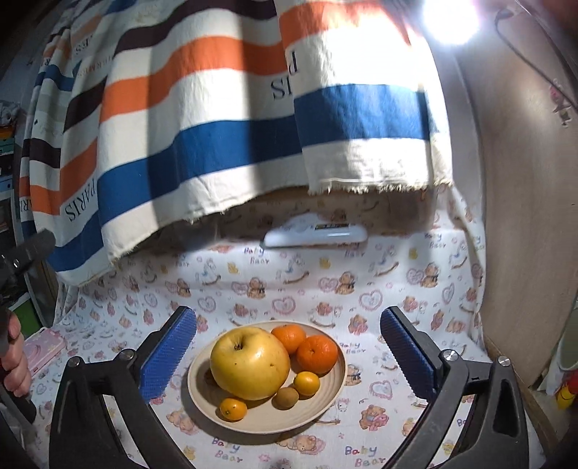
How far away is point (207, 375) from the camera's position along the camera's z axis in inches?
9.31

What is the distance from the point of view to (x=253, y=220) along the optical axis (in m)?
0.41

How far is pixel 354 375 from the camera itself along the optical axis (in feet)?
0.75

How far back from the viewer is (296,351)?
261 mm

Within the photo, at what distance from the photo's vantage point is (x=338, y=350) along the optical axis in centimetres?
25.2

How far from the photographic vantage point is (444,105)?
0.554 feet

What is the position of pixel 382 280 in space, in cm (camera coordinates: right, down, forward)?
(13.6, 5.5, 30.0)

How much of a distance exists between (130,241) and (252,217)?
0.23 metres

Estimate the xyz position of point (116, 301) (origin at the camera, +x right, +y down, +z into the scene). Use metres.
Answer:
(-0.390, 0.131, 0.375)

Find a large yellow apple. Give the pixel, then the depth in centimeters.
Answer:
[249, 363], 18.7 centimeters

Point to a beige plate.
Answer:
[325,400]

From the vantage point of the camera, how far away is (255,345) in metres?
0.20

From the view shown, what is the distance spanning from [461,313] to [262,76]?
0.50 metres

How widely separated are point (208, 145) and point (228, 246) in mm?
159

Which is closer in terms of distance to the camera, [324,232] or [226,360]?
[226,360]

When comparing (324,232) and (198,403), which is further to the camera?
(324,232)

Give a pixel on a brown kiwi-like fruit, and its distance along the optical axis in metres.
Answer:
[287, 397], 0.189 metres

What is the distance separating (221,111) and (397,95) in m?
0.20

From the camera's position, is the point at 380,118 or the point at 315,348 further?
the point at 315,348

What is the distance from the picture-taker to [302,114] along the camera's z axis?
221 millimetres
